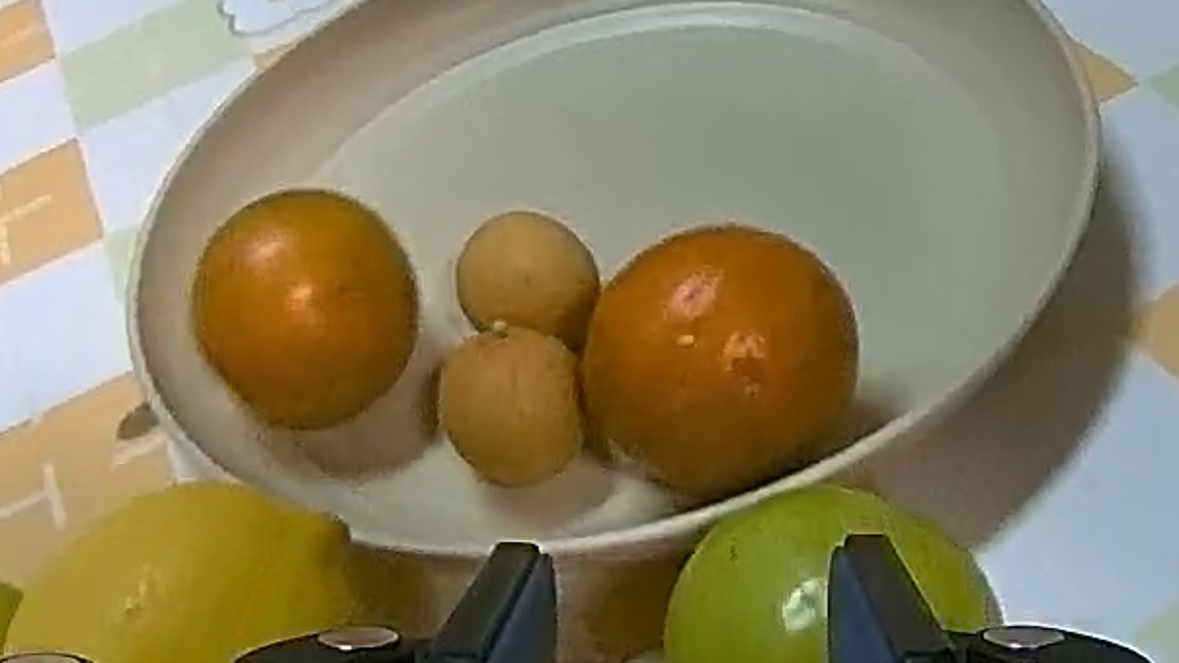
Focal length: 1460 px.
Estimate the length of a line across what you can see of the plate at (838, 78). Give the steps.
Real size ≈ 19.3 cm
Opposite edges: (169, 428), (1062, 35)
Apparent size = sqrt((1062 - 169)^2 + (428 - 35)^2) = 976 px
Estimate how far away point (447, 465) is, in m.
0.265
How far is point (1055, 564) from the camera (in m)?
0.229
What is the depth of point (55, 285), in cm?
33.8
